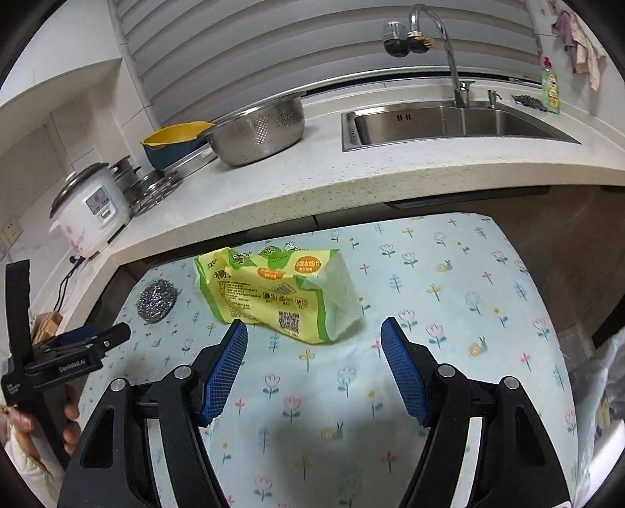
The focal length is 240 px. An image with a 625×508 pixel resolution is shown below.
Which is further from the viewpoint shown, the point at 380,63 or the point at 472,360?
the point at 380,63

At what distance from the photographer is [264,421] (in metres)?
0.172

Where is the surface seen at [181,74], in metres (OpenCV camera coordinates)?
(-0.522, -0.738, 0.626)

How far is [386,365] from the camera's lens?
0.591 feet

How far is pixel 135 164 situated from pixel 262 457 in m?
1.109

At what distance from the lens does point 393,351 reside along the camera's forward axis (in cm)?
9.9

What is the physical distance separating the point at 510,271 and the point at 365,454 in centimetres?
22.4

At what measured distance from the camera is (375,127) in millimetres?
648

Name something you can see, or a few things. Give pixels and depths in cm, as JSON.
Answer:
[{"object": "kitchen counter", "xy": [313, 184], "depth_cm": 30.9}, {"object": "crumpled yellow-and-green wrapper", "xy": [281, 291], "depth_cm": 19.5}, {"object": "flowered cloth", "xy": [449, 313], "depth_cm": 19.3}]

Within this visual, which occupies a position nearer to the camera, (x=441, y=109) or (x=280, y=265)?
(x=280, y=265)

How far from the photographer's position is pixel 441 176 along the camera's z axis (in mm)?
266

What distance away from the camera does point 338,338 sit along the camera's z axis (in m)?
0.214

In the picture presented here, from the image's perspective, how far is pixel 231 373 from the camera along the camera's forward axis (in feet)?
0.304

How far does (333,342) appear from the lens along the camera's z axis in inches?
8.36

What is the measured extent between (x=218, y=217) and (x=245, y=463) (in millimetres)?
323

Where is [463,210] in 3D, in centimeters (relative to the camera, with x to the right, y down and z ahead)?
(21.1, -7.4, 28.9)

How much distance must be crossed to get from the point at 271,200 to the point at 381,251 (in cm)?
16.1

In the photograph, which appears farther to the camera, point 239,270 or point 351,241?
point 351,241
